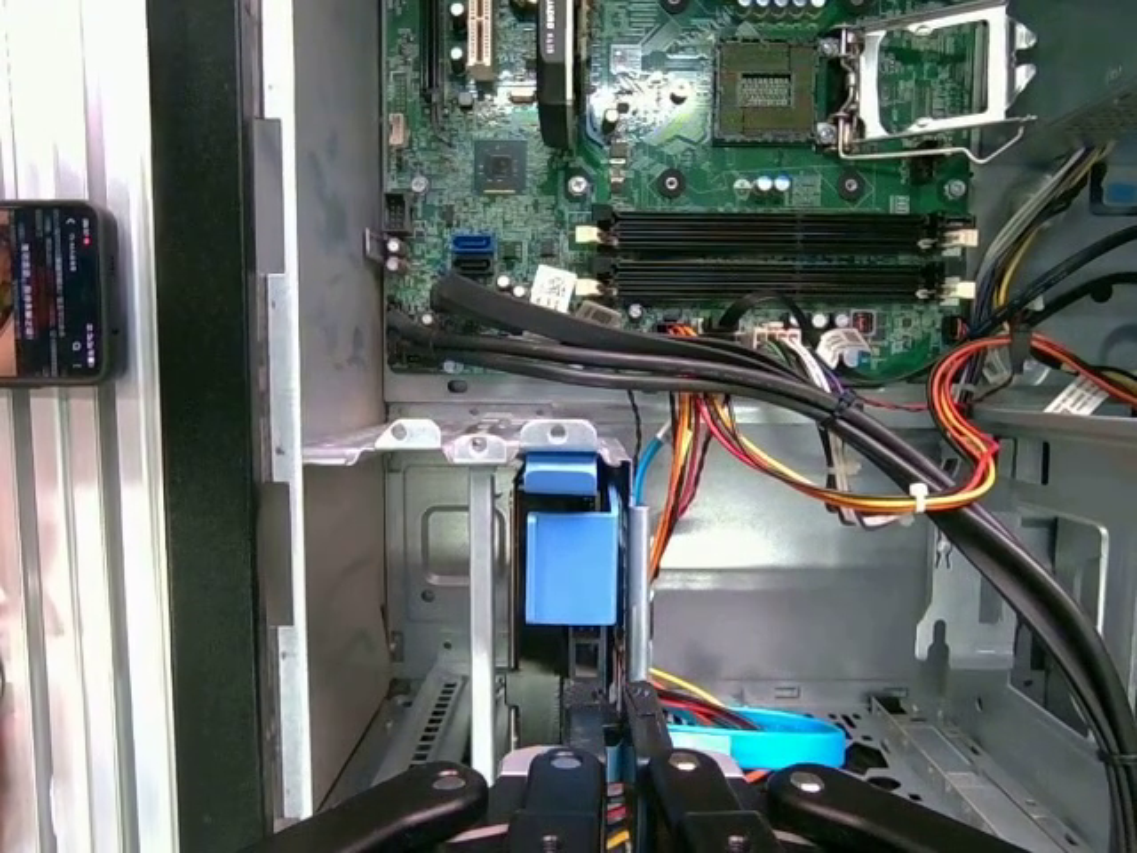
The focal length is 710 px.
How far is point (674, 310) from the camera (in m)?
0.30
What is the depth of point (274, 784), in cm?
15.5
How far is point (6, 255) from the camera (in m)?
0.31
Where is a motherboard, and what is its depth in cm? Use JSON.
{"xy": [613, 160], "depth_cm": 29.4}
